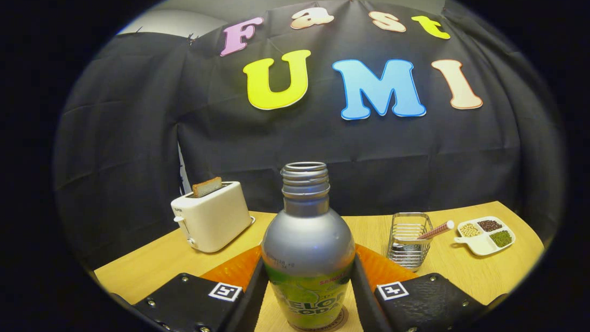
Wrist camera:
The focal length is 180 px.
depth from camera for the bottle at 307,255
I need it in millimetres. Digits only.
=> 87
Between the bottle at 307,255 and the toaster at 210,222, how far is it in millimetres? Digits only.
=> 396
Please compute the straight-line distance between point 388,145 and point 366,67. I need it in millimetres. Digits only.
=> 351
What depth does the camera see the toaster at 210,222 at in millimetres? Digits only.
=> 395
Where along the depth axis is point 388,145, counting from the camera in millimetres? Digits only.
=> 545
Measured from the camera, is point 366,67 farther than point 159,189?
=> no
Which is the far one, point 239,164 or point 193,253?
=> point 239,164
